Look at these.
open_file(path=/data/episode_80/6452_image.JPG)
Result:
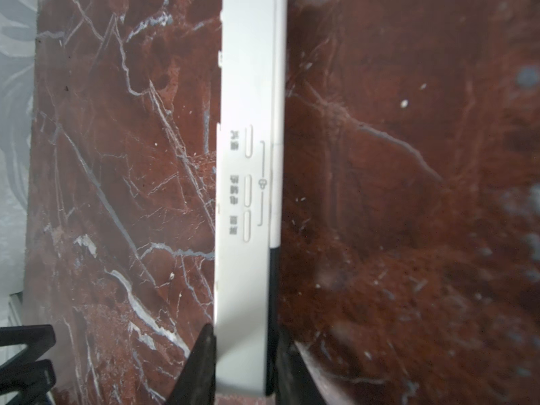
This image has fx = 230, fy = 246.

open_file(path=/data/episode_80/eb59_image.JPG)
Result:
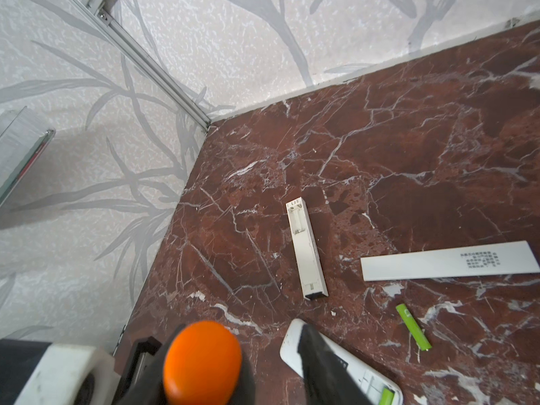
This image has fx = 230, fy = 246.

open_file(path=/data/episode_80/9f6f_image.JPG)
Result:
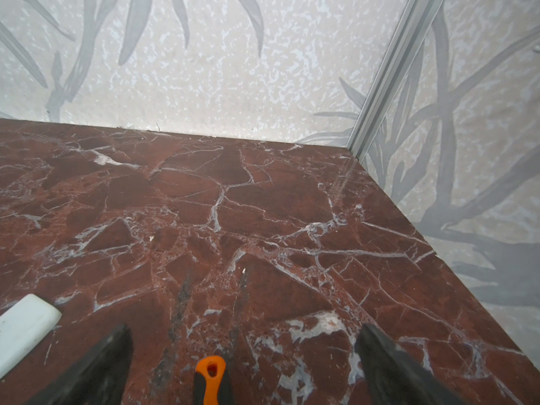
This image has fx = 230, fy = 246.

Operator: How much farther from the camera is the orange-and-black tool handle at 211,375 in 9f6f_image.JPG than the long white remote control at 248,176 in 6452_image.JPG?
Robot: 2.7 inches
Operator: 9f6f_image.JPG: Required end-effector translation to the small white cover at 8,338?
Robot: 6.2 inches to the left, 2.3 inches down, 1.6 inches forward
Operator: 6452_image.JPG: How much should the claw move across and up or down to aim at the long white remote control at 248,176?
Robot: 0.1 inches to the right, 2.4 inches up
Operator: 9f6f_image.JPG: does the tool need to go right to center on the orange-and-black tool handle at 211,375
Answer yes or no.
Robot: no
